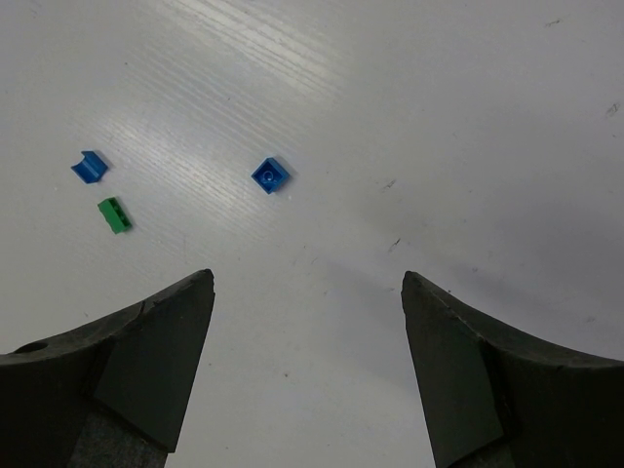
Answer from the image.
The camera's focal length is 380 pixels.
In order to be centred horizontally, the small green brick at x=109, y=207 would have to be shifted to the right.
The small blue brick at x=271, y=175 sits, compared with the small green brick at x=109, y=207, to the right in the photo.
